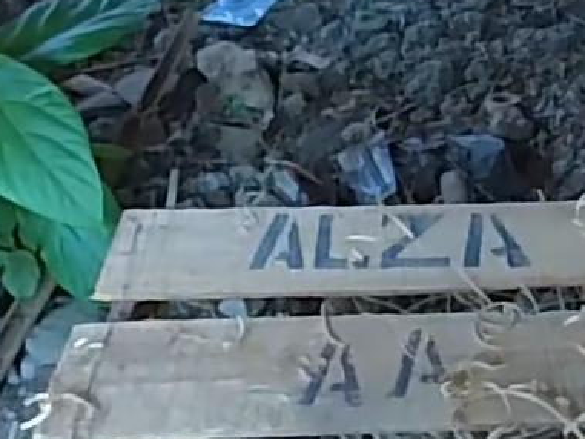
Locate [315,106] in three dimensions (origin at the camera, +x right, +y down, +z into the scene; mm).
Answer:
(45, -193, 1501)

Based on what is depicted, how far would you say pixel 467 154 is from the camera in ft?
4.429

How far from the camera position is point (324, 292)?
2.117 feet

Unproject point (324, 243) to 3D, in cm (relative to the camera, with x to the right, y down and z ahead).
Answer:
(2.7, 1.7, 67.3)

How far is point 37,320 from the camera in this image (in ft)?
3.760

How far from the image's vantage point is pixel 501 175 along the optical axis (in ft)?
4.275

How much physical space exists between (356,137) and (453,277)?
79.1 centimetres

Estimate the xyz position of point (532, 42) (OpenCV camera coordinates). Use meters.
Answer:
(0.441, -0.324, 1.557)

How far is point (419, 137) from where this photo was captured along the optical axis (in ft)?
4.654

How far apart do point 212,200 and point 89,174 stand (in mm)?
424

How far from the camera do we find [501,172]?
130.7 centimetres

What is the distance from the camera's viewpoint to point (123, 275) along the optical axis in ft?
2.199

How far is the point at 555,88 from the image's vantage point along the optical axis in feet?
4.777

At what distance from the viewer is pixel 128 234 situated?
0.705m

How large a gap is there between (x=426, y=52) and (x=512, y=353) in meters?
1.059
